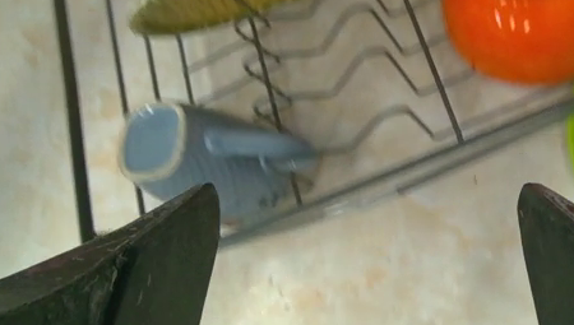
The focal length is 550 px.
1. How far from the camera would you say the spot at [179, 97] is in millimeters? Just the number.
448
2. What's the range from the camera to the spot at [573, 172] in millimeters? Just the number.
303
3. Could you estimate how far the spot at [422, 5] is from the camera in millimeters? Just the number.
362
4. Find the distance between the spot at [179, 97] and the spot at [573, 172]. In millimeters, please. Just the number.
294
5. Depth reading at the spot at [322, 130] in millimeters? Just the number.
384
